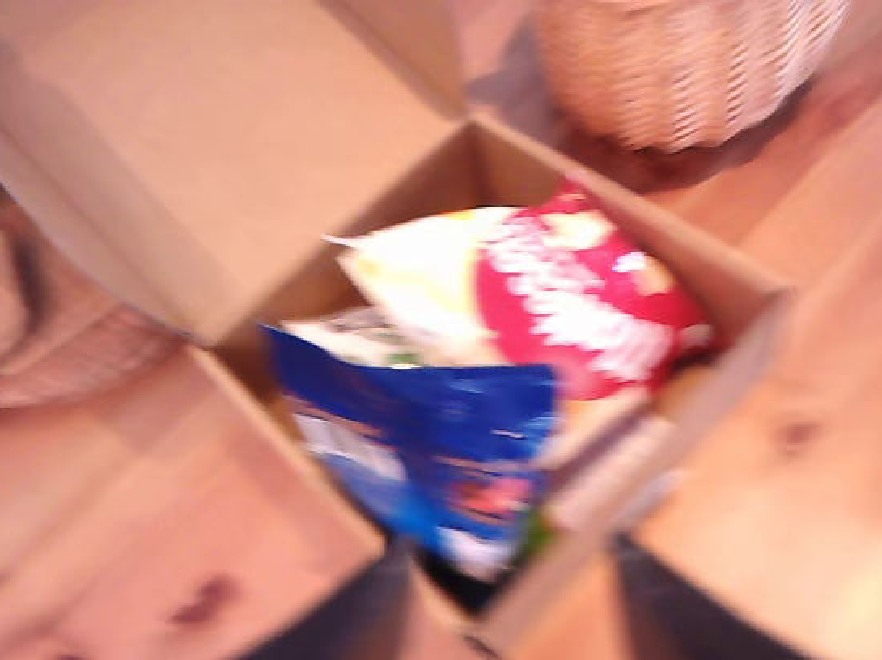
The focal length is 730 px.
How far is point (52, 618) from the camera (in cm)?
37.2
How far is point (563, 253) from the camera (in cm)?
33.2
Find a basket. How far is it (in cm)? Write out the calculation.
Position in the image: (664, 73)
Edges: (546, 75), (809, 75)
Span in the image = 809 - 546 = 263 px
True span: about 15.1 cm
Depth = focal length * true span / span in the image = 730 * 15.1 / 263 = 41.9 cm
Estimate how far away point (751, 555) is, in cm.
32.8
